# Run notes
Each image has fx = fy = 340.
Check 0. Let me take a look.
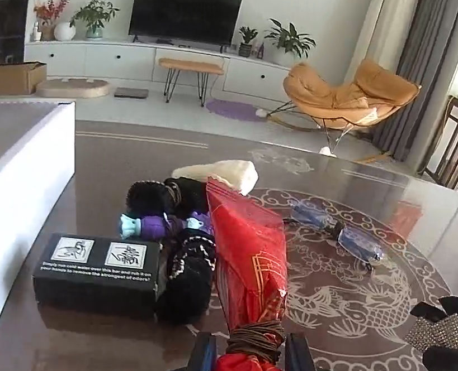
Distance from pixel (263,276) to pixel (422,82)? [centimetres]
Approx. 288.0 centimeters

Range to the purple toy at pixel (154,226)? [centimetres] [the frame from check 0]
Approx. 33.2 centimeters

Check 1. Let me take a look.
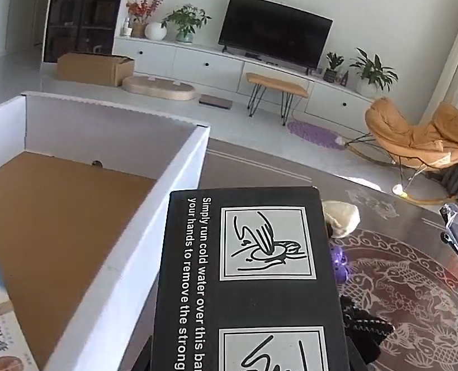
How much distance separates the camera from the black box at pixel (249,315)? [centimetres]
Approx. 9.2 centimeters

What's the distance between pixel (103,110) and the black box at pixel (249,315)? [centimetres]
Approx. 43.1 centimeters

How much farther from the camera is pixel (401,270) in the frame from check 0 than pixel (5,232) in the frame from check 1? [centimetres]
5.5 centimeters

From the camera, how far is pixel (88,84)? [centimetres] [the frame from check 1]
Approx. 267.1 centimeters

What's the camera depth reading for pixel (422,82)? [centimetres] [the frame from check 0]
Approx. 238.6 centimeters

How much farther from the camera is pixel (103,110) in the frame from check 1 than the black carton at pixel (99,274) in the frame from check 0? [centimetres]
21.3 centimeters

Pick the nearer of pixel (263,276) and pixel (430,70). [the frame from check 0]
Pixel (263,276)

